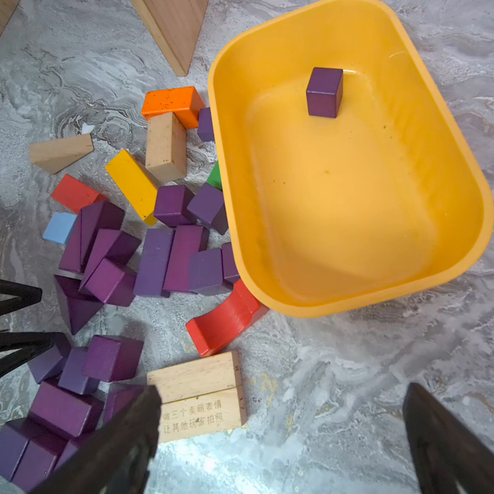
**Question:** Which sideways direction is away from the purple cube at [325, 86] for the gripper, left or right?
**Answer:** left

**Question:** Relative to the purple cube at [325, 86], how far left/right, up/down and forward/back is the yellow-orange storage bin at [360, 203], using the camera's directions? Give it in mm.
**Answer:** right by 30, down by 102 and back by 10

